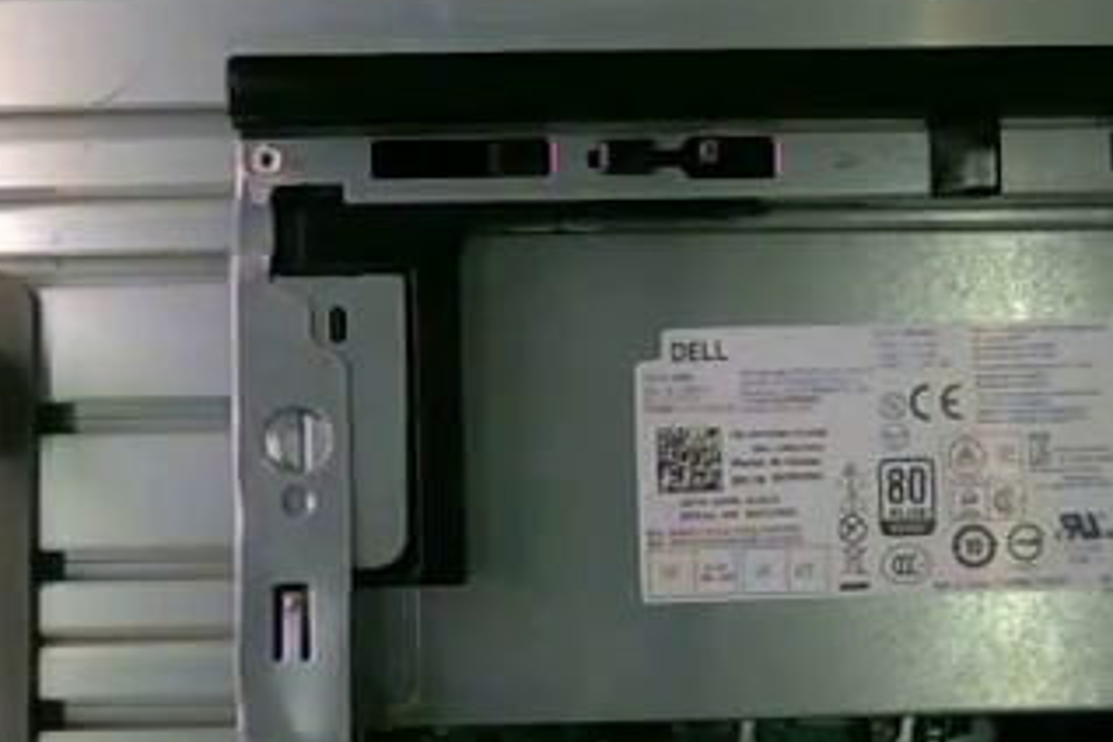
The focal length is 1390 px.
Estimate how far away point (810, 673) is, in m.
0.216
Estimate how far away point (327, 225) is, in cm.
20.7
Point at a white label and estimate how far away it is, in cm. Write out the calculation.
Location: (831, 463)
Edges: (889, 327), (896, 593)
Size in the image = sqrt((896 - 889)^2 + (593 - 327)^2) = 266 px
Physical size: about 4.2 cm
Depth = focal length * physical size / size in the image = 1390 * 4.2 / 266 = 21.9 cm
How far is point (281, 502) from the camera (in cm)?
20.2
